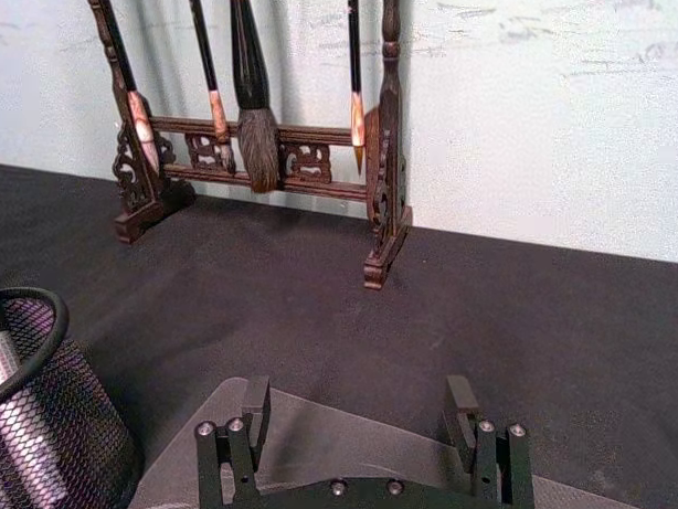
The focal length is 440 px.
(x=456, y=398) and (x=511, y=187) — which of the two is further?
(x=511, y=187)

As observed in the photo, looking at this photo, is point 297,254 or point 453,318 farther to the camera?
point 297,254

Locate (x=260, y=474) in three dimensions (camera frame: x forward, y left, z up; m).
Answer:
(0.214, 0.039, -0.109)

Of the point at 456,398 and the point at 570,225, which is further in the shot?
the point at 570,225

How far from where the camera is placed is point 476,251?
36.1cm

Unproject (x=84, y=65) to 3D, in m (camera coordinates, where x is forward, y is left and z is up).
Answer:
(0.480, 0.285, 0.212)

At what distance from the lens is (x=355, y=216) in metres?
0.42

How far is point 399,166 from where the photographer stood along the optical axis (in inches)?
13.04

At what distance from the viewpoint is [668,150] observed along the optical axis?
0.951 ft

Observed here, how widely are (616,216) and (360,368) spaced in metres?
0.23

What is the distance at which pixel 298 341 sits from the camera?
0.29m

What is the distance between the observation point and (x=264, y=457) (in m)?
0.22

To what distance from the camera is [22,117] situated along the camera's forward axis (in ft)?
1.88

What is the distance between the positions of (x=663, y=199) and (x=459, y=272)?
0.491 feet

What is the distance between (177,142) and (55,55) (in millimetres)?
197

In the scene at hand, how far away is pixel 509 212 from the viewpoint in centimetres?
35.9

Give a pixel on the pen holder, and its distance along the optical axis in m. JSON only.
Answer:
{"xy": [48, 434], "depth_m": 0.167}

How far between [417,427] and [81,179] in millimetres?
541
